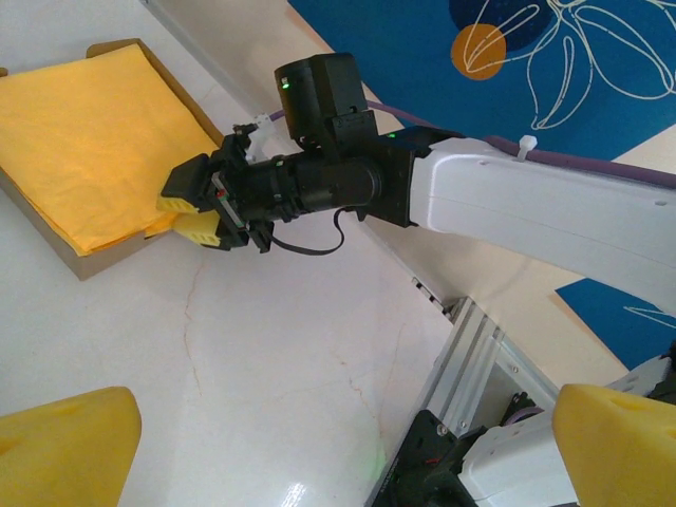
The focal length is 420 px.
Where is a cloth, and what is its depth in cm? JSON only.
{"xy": [97, 131], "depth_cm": 43.2}
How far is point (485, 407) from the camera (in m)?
0.600
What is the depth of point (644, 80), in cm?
40.3
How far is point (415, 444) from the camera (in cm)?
50.8
